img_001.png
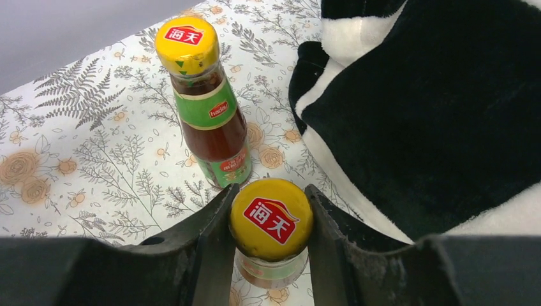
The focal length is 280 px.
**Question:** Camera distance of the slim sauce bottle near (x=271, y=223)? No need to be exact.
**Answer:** The camera is 10 centimeters from the slim sauce bottle near (x=271, y=223).

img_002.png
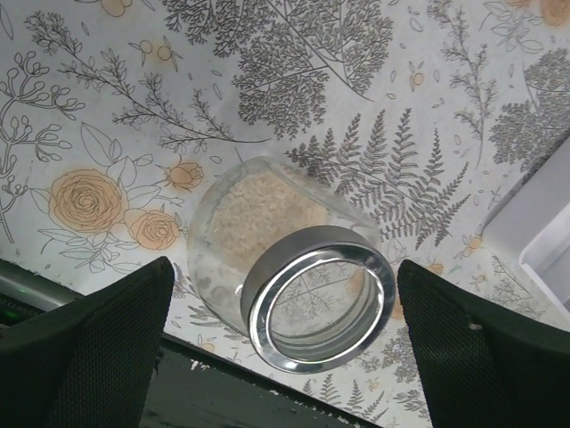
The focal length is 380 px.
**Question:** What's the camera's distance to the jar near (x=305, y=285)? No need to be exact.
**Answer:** Maybe 16 centimeters.

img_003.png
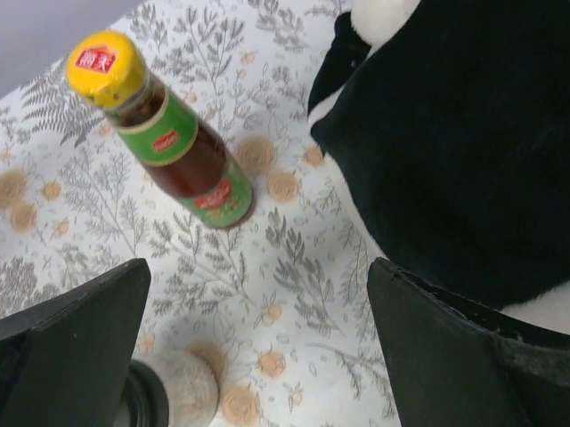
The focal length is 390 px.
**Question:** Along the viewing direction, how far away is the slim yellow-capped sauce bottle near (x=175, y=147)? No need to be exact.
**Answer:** The depth is 20 centimeters.

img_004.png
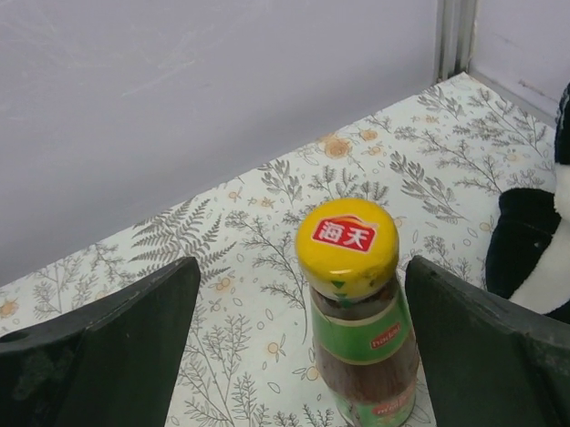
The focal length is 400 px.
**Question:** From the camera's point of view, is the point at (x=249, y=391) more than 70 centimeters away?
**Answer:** no

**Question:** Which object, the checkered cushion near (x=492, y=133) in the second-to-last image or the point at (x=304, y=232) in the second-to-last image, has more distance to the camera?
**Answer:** The point at (x=304, y=232) in the second-to-last image is farther.

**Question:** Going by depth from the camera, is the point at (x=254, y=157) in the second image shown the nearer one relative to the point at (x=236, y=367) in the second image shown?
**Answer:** yes

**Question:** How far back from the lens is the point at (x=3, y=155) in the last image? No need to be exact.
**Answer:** Roughly 38 centimeters.

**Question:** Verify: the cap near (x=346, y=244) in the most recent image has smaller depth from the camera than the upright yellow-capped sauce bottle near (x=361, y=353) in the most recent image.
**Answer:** yes

